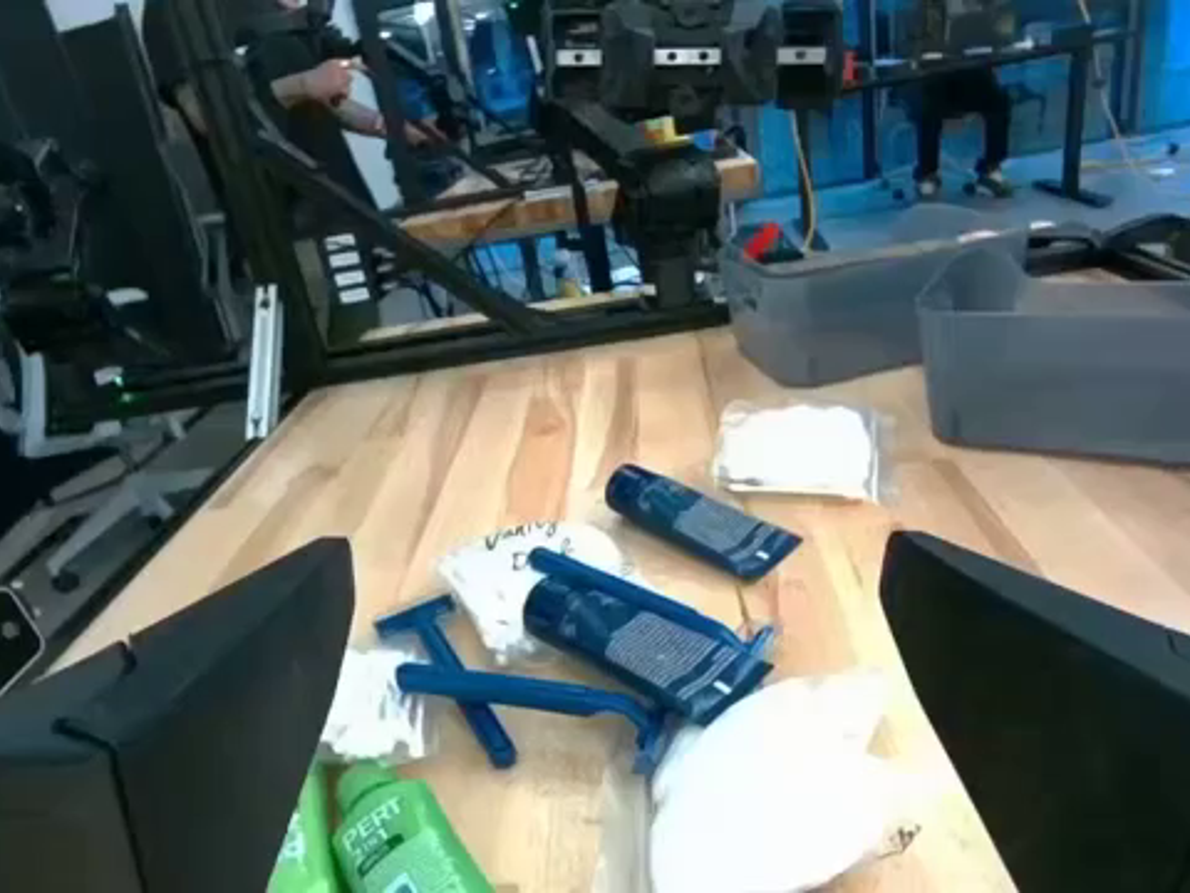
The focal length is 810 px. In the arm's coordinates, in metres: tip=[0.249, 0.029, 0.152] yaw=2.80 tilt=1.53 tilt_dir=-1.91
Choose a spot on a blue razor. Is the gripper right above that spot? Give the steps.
Blue razor: at (472, 675)
Spot straight below the gripper: below the image
Error right in the image ~ -0.078 m
Error up in the image ~ 0.169 m
Image right, in the arm's axes = (cos(yaw), sin(yaw)) = (cos(2.80), sin(2.80)) = (-0.942, 0.335)
Image up, in the arm's axes = (-sin(yaw), cos(yaw)) = (-0.335, -0.942)
Move = error right * image right + error up * image up = -0.078 * (-0.942, 0.335) + 0.169 * (-0.335, -0.942) = (0.017, -0.185) m
Goal = tip + move = (0.249, 0.029) + (0.017, -0.185) = (0.266, -0.156) m
Distance to move = sqrt(0.017**2 + (-0.185)**2) = 0.186 m
Lined up (within 0.02 m)? 0.186 >= 0.02, so no
